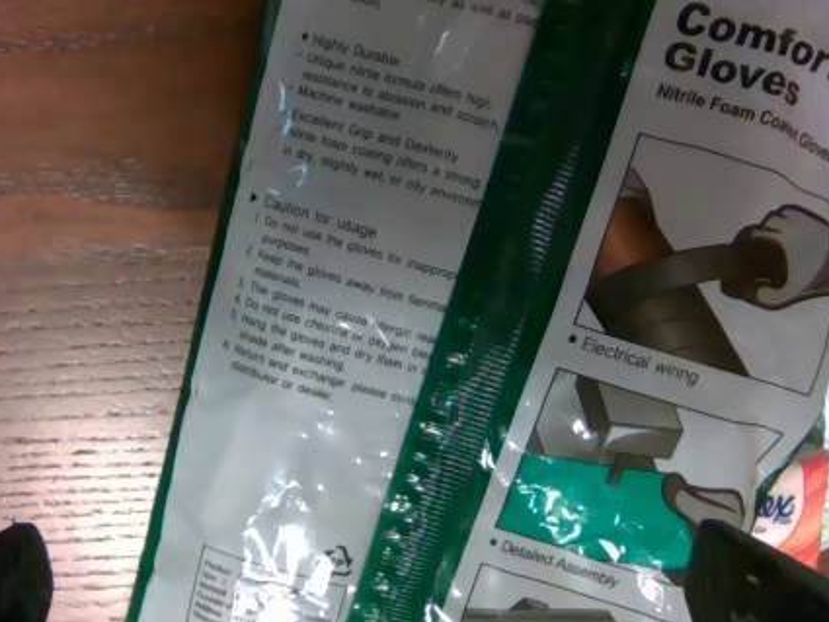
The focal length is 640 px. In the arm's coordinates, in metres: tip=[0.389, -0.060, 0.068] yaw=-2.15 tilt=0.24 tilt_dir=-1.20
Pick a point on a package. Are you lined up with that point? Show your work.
Package: at (435, 496)
Where the gripper would land: (331, 461)
Gap right in the picture ≈ 0.022 m
Gap up in the picture ≈ -0.007 m
Picture right, in the arm's axes = (cos(yaw), sin(yaw)) = (cos(-2.15), sin(-2.15)) = (-0.547, -0.837)
Picture up, in the arm's axes = (-sin(yaw), cos(yaw)) = (0.837, -0.547)
Move = gap right · picture right + gap up · picture up = 0.022 · (-0.547, -0.837) + (-0.007) · (0.837, -0.547) = (-0.018, -0.015) m
New position = tip + move = (0.389, -0.060) + (-0.018, -0.015) = (0.371, -0.075) m
Distance to move = √((-0.018)² + (-0.015)²) = 0.023 m
Lined up (within 0.02 m)? 0.023 ≥ 0.02, so no
